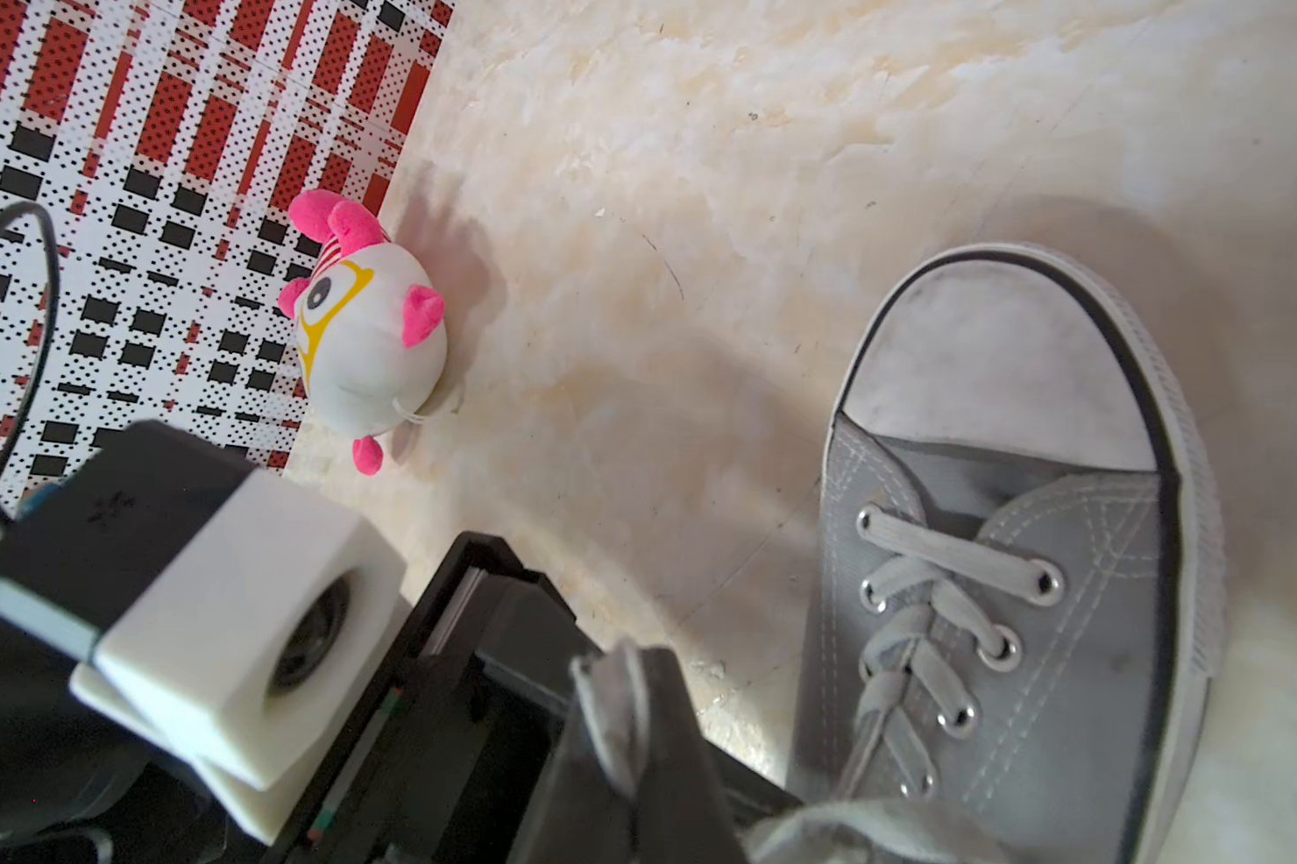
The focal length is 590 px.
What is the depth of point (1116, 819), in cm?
12.1
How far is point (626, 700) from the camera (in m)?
0.084
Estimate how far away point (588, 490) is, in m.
0.290
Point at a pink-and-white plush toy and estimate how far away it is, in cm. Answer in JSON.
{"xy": [372, 338], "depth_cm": 36.1}
